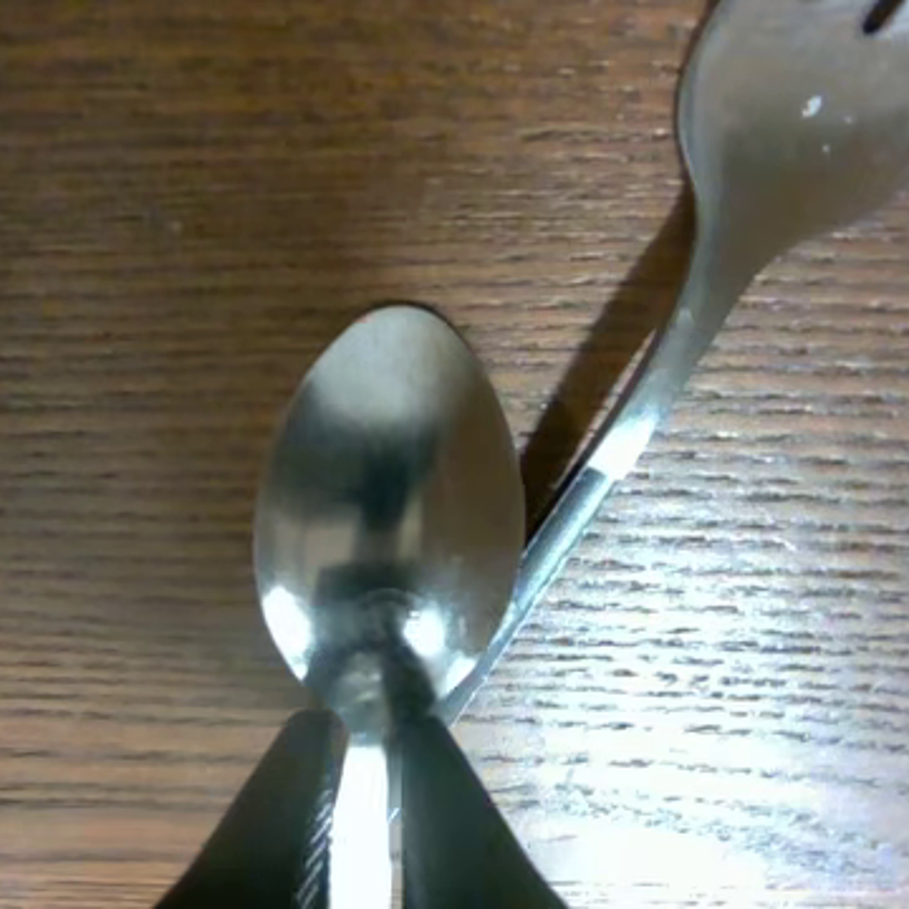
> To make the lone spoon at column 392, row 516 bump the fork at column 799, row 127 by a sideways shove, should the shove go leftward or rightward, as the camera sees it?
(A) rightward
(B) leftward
(A)
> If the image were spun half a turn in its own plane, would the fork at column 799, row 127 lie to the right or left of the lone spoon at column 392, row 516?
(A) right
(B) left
(B)
